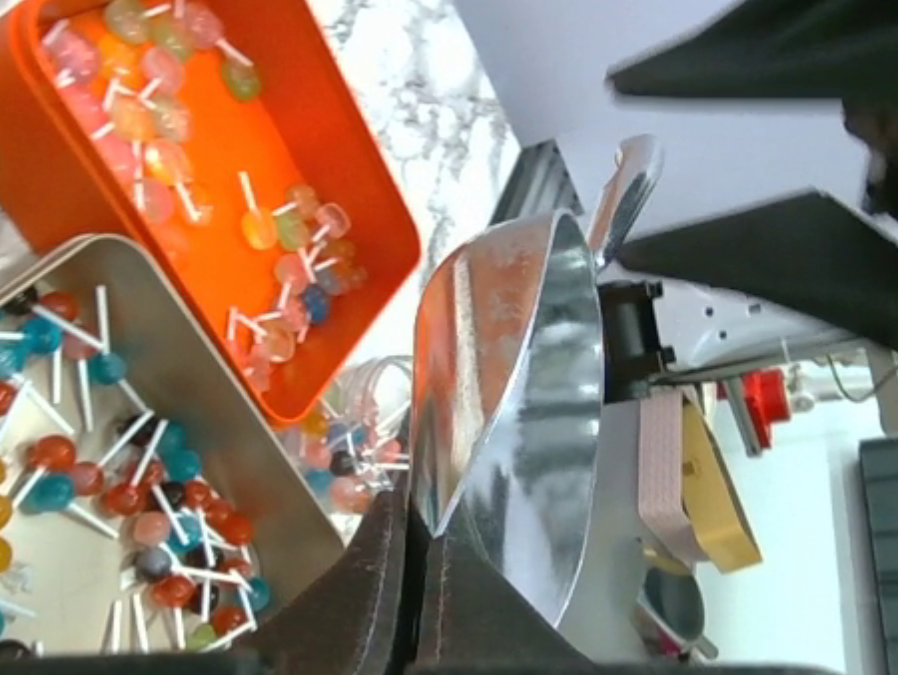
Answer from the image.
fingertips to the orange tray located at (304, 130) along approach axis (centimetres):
32.4
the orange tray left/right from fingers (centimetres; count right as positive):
-8.3
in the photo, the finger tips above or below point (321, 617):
above
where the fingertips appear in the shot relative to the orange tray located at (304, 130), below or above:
below
